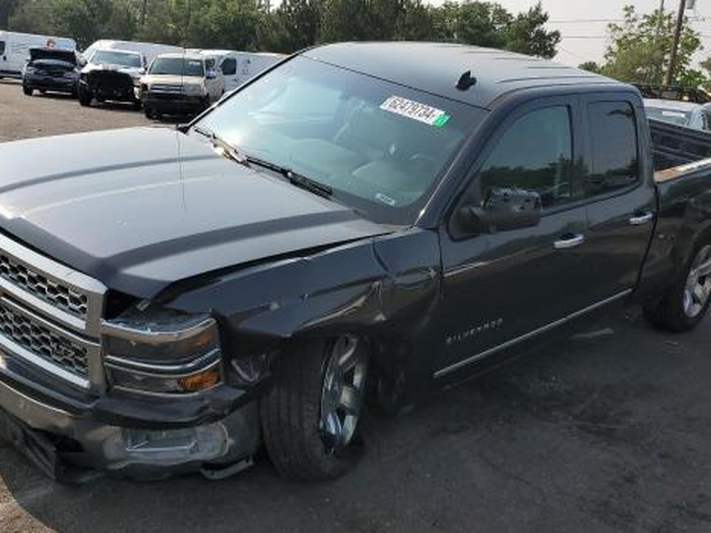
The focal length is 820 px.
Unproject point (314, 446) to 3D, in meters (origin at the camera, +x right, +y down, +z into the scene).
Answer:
(-0.17, 0.74, 3.38)

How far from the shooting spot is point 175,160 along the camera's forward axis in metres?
3.98

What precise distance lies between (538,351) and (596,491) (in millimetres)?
968

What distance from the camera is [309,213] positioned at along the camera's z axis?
3.45m

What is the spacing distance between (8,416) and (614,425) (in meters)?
3.25

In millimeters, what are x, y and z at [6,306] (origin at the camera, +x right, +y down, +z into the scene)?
(-1307, 151, 3064)

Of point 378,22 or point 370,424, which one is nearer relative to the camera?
point 370,424

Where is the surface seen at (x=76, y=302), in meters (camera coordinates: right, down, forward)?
(-0.95, 0.12, 2.79)

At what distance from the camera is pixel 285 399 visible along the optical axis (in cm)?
322

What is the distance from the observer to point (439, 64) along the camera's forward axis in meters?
4.57

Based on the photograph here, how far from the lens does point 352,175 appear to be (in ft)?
12.8

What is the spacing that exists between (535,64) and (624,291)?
155cm

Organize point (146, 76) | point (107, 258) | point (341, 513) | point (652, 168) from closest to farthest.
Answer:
point (107, 258) → point (341, 513) → point (652, 168) → point (146, 76)

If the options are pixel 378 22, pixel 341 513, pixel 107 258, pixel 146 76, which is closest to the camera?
pixel 107 258

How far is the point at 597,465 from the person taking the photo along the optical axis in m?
4.20

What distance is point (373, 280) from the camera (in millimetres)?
3315

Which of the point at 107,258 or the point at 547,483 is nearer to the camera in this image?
the point at 107,258

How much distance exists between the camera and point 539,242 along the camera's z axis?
4.23 meters

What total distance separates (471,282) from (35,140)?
91.2 inches

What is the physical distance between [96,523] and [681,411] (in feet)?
11.5

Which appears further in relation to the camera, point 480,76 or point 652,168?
point 652,168

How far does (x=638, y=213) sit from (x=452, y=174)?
1.87 meters

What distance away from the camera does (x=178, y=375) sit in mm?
2768
